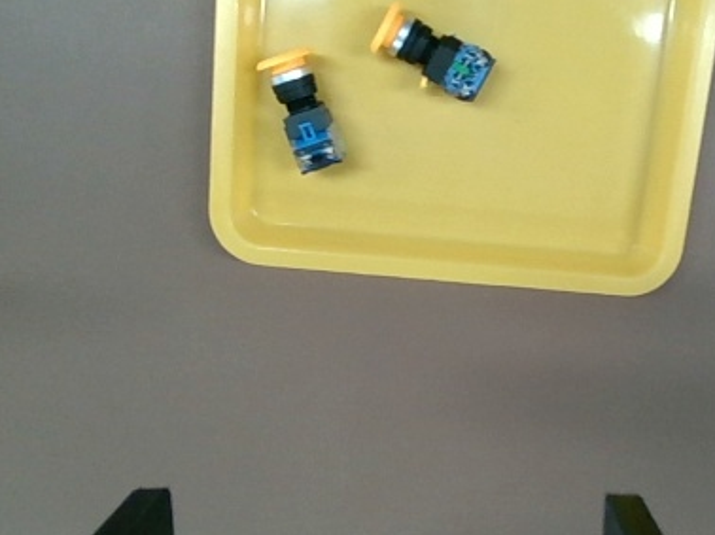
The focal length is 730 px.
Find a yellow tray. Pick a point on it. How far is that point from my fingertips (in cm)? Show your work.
Where the fingertips would meet: at (395, 509), depth ≈ 16.4 cm
Yellow tray: at (549, 182), depth ≈ 53.7 cm
Ahead = object depth - fingertip depth = 53.7 - 16.4 = 37.3 cm
Right of the fingertips ≈ 8.8 cm
Down from the fingertips ≈ -10.4 cm
Distance = √(ahead² + right² + down²) = √(37.3² + 8.8² + (-10.4)²) = 39.7 cm
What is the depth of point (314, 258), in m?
0.518
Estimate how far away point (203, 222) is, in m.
0.534
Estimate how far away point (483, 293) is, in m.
0.551
